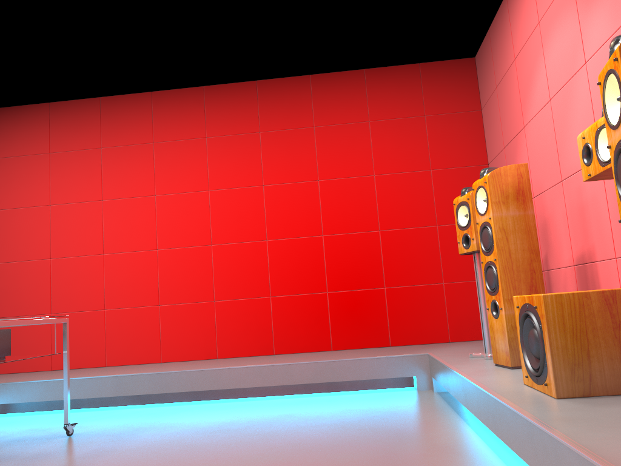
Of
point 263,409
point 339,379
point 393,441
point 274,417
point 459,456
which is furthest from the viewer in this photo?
point 339,379

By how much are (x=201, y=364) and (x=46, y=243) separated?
196 cm

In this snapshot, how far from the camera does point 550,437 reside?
4.67 feet

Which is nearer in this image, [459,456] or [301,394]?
[459,456]

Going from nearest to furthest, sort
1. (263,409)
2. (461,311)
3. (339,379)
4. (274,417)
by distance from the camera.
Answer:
1. (274,417)
2. (263,409)
3. (339,379)
4. (461,311)

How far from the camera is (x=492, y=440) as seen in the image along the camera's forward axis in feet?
7.62

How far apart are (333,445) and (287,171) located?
2.86m

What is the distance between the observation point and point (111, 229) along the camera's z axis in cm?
491

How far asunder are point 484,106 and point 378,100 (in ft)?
3.03

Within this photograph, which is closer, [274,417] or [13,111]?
[274,417]

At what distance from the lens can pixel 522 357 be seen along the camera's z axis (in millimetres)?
2195

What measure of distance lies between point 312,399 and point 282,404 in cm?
22

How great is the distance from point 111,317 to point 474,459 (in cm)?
363

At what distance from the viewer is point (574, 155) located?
297 centimetres

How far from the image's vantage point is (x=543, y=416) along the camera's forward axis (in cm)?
162

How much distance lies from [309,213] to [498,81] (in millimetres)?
1888

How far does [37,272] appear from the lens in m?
4.91

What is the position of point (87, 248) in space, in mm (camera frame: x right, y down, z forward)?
(-2038, 141, 4904)

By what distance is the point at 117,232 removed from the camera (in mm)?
4899

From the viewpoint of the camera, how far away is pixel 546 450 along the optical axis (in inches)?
57.7

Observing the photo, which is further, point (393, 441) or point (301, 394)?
point (301, 394)

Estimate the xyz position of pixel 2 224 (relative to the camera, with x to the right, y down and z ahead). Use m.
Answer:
(-2.87, -0.08, 5.00)

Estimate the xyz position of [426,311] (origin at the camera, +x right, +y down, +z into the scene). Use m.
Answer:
(0.99, 0.67, 4.59)
